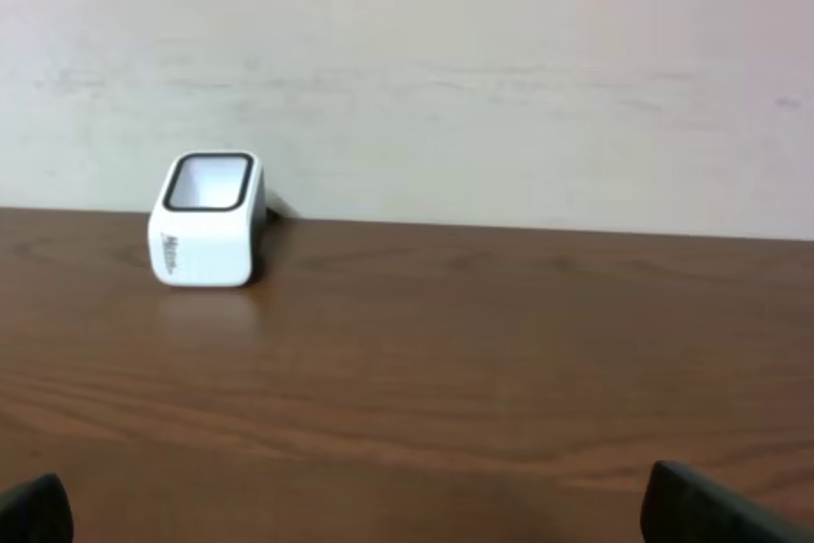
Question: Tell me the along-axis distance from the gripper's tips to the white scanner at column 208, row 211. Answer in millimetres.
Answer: 387

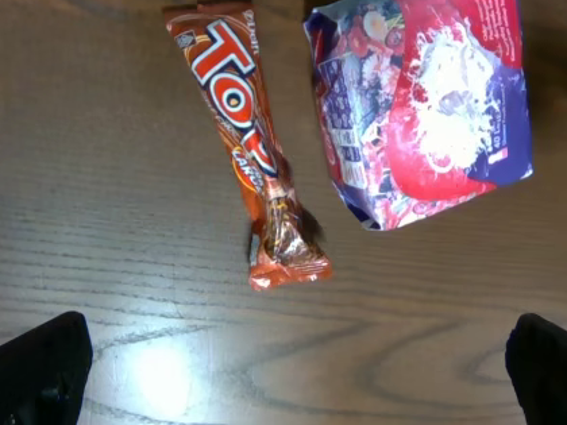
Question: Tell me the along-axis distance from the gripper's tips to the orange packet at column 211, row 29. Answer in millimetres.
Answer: 176

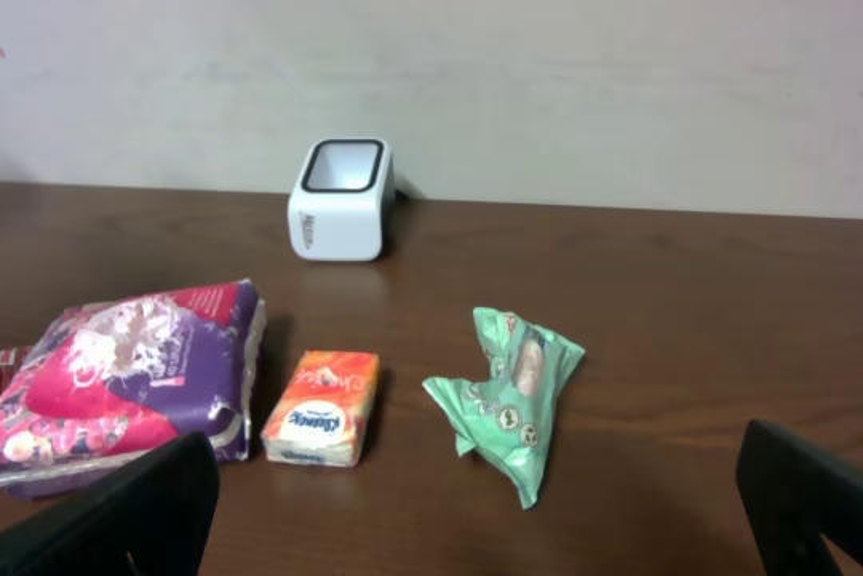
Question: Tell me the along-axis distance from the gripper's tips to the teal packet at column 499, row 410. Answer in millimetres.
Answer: 153

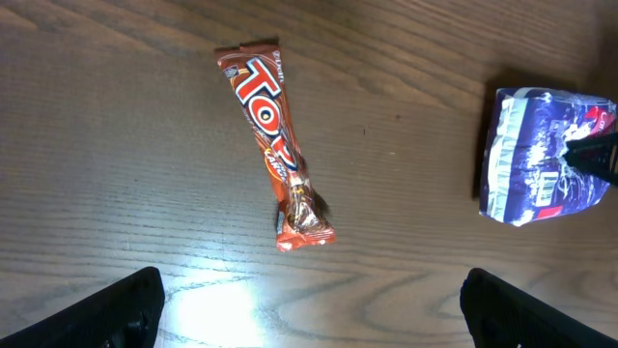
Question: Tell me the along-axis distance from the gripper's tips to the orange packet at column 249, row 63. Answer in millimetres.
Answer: 176

